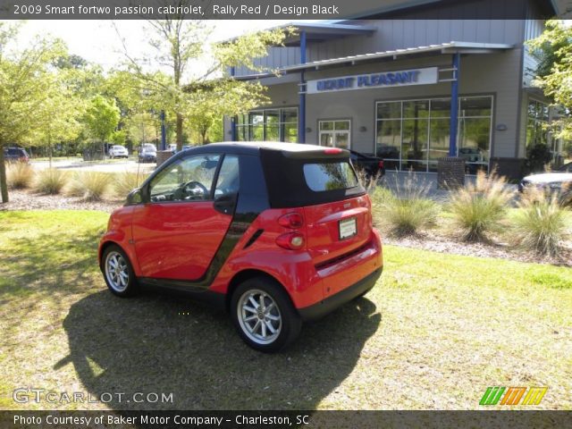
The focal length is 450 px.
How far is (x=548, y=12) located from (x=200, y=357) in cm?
2409

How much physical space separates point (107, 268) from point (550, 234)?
21.2ft

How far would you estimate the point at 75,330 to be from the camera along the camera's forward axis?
4.38 metres

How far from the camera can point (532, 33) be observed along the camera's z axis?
18.8 meters

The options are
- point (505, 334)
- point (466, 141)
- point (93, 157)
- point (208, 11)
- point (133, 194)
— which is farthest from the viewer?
point (93, 157)

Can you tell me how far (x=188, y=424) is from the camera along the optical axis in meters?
2.99

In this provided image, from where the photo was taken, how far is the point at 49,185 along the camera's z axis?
1466 centimetres

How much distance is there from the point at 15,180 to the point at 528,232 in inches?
629

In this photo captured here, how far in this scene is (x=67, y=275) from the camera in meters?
6.09

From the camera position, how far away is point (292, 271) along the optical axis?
352 centimetres

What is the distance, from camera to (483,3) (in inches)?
744

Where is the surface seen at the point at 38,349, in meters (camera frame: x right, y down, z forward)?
(-2.21, 1.20, 4.00)

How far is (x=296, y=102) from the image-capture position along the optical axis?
26.2m

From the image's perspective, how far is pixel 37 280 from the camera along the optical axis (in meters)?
5.91

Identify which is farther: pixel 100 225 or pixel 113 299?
pixel 100 225

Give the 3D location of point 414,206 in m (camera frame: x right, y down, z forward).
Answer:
(2.42, -0.16, 8.41)

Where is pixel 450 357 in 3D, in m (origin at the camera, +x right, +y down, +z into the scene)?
(1.38, 1.20, 3.75)

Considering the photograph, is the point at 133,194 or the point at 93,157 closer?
the point at 133,194

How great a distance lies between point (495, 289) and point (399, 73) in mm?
13510

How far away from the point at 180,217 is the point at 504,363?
3134mm

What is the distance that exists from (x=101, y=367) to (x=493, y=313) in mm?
3789

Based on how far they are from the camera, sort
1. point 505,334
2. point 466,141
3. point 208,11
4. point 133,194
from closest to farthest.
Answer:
point 505,334 < point 133,194 < point 208,11 < point 466,141

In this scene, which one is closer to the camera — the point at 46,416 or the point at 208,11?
the point at 46,416
